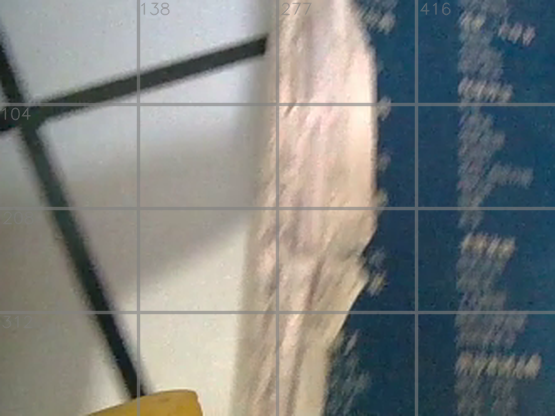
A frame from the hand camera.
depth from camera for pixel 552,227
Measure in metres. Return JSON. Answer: {"answer_m": 0.122}
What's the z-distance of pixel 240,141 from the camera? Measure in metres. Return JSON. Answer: {"answer_m": 0.121}
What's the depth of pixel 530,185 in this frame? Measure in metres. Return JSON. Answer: {"answer_m": 0.123}
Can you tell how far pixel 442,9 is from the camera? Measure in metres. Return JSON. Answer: {"answer_m": 0.126}
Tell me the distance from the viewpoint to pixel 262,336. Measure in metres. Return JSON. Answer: {"answer_m": 0.112}
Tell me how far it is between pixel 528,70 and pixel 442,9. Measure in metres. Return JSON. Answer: {"answer_m": 0.022}
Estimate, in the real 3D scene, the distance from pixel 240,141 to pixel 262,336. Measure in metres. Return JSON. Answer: {"answer_m": 0.035}
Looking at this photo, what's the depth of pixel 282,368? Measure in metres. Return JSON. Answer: {"answer_m": 0.109}
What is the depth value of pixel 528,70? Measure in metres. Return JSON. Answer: {"answer_m": 0.128}
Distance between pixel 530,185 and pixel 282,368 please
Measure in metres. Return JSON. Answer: {"answer_m": 0.058}
